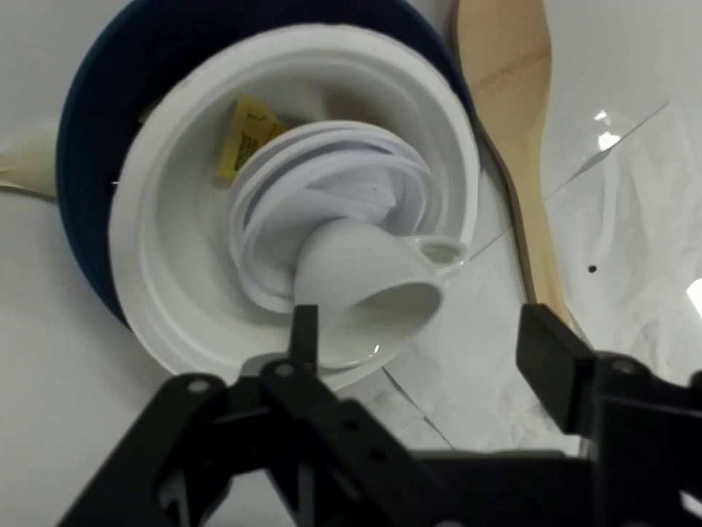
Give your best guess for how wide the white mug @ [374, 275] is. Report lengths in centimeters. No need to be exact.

6

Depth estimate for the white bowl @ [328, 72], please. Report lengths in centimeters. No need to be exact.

20

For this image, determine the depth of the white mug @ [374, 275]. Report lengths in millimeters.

199

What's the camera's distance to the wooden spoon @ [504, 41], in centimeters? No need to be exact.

28

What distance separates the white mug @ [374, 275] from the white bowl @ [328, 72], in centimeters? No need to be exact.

8

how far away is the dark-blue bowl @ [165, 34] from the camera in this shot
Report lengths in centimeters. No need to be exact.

21

